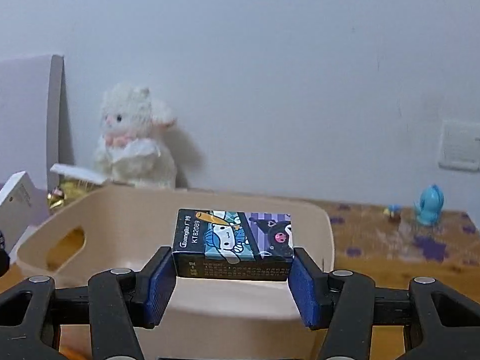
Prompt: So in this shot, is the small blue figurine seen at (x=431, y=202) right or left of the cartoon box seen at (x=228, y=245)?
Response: right

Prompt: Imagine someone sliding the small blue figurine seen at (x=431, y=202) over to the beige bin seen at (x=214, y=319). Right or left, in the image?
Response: left

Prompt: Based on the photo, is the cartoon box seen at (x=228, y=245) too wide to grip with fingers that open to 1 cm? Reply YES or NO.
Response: YES

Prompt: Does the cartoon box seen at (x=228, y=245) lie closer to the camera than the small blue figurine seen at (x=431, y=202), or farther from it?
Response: closer

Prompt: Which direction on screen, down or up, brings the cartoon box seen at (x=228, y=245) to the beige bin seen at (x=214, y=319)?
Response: down

